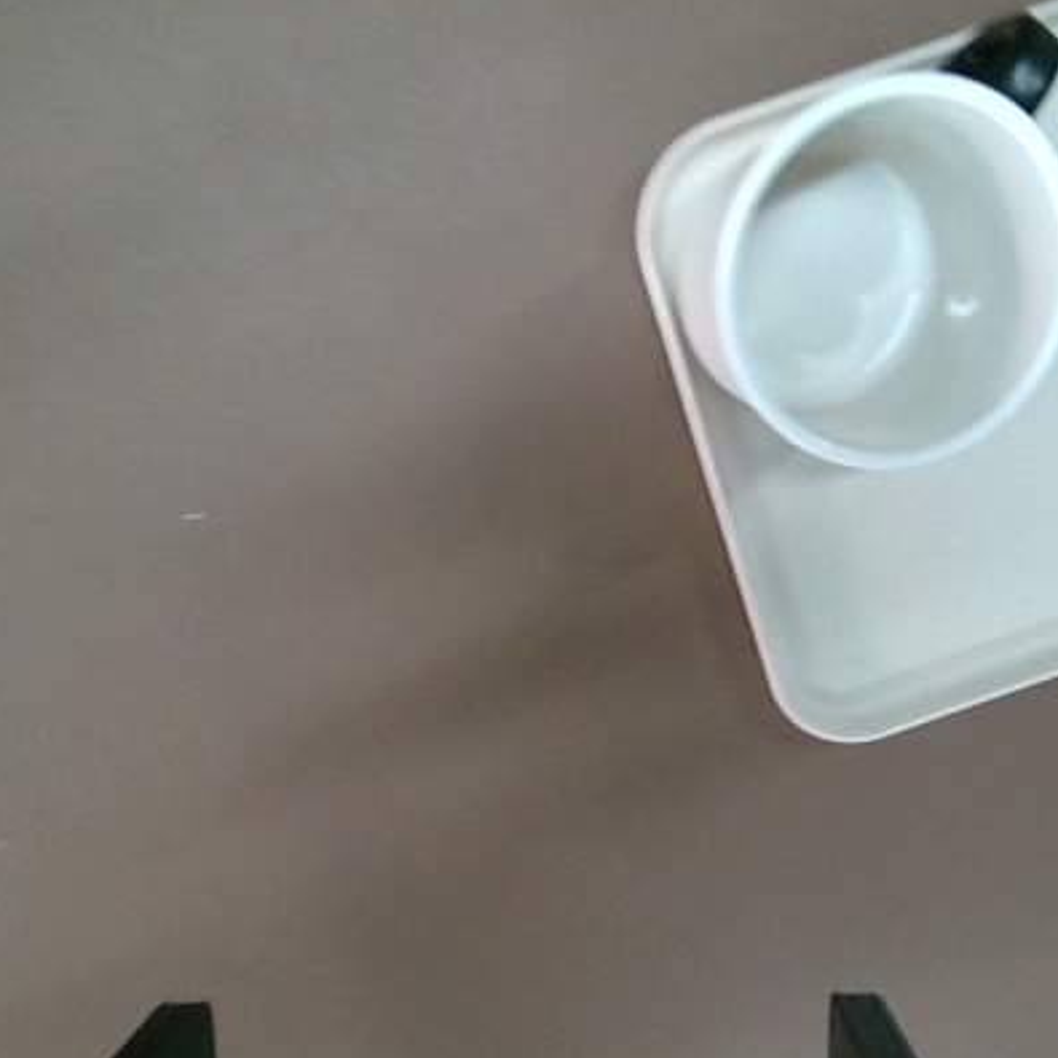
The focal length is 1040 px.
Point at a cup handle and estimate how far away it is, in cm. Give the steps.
Pixel: (1011, 54)
Edges: (977, 37), (1053, 76)
Span in the image = √((1053 − 977)² + (76 − 37)²) = 85 px
Real span ≈ 2.3 cm
Depth = focal length × real span ÷ span in the image = 1040 × 2.3 ÷ 85 = 28.1 cm
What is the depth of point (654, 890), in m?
0.407
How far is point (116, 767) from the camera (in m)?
0.368
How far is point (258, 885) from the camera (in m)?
0.388
